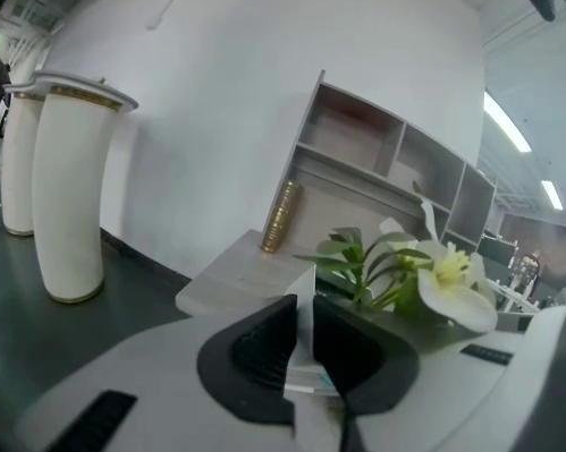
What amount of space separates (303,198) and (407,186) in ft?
1.428

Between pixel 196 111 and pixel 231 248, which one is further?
pixel 196 111

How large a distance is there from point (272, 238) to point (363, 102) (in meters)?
0.512

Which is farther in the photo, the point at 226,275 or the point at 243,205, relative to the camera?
the point at 243,205

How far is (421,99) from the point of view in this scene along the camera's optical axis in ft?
1.611

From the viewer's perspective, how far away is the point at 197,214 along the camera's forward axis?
69.0cm

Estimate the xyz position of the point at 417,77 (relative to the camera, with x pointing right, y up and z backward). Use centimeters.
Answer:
(59.2, 66.5, -46.5)

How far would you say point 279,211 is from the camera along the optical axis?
0.488 m

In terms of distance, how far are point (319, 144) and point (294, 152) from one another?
0.527 feet

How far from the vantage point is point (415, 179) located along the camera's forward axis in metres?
0.568

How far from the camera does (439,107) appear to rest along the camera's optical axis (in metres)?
0.486

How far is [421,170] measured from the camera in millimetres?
556

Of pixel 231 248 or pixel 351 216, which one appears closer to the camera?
pixel 231 248

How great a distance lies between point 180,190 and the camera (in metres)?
0.674

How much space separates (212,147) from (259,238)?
0.406 m

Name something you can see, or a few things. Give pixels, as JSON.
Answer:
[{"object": "bloom", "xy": [452, 279]}]

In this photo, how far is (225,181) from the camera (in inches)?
25.62

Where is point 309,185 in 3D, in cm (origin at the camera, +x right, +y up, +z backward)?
(9.5, 15.1, -61.3)
